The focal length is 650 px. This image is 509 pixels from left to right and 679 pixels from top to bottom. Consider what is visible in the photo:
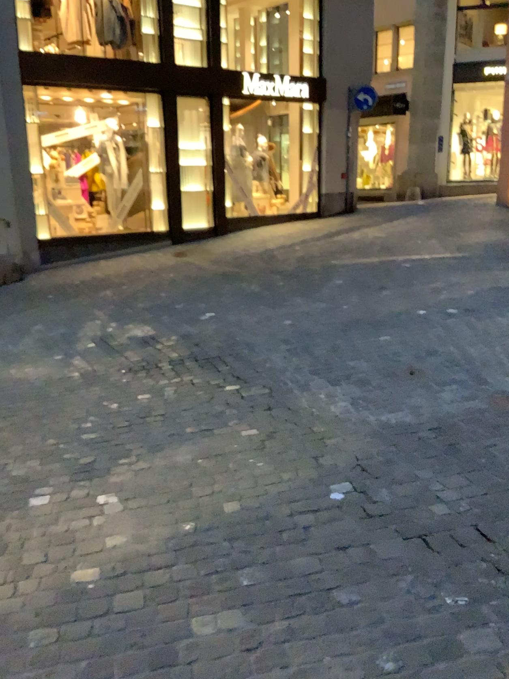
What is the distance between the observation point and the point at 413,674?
1.75 m

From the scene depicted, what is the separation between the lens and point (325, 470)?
3045 mm

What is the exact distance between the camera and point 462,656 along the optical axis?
1802 millimetres

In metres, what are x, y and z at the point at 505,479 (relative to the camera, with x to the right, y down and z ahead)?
(1.07, 0.60, 2.78)

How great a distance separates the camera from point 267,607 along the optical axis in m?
2.08

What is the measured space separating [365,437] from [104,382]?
223 cm

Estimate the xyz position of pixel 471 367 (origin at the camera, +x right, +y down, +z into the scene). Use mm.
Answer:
(1425, 184, 4270)

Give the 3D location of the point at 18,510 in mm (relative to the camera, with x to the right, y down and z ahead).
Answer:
(-1064, 772, 2908)

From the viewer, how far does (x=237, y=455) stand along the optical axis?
3326mm

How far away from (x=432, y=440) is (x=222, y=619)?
161 cm

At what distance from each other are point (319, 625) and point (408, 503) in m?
0.82

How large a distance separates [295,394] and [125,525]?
172 centimetres

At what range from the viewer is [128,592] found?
7.28 ft

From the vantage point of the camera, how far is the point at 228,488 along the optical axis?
2954 mm

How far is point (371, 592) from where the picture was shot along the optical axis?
2.11 metres

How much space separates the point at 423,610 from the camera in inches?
78.6

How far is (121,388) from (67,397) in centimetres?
38
